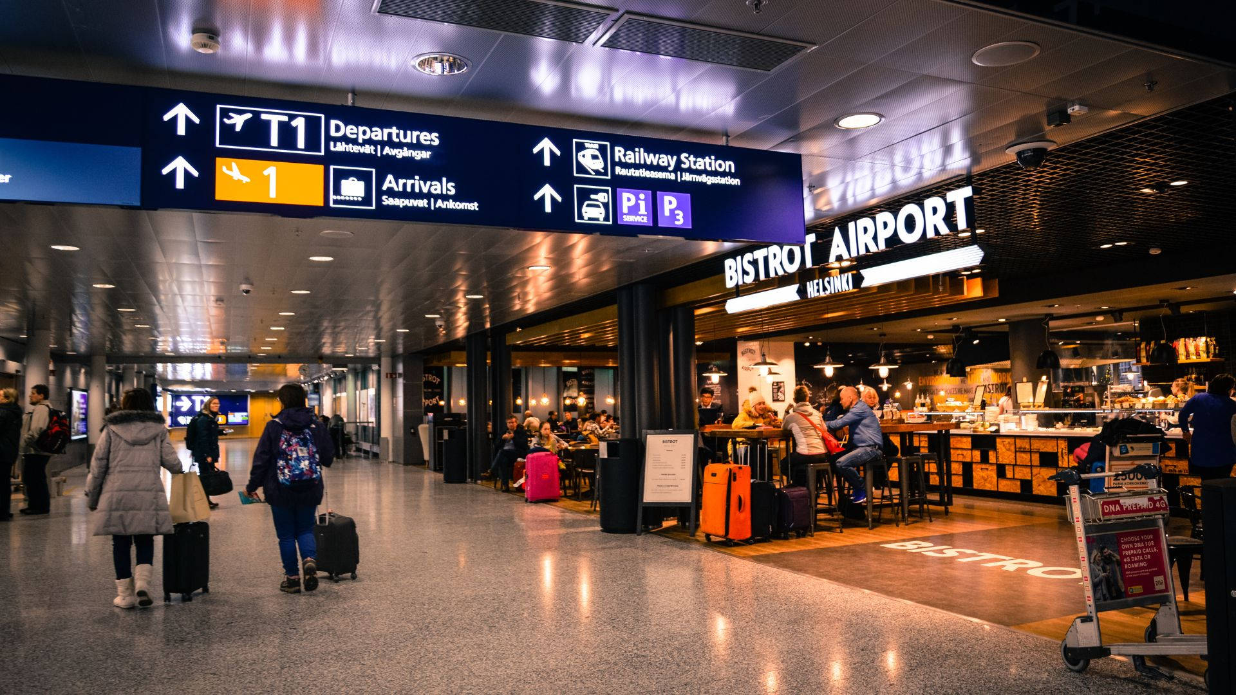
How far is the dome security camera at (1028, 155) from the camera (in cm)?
553.1
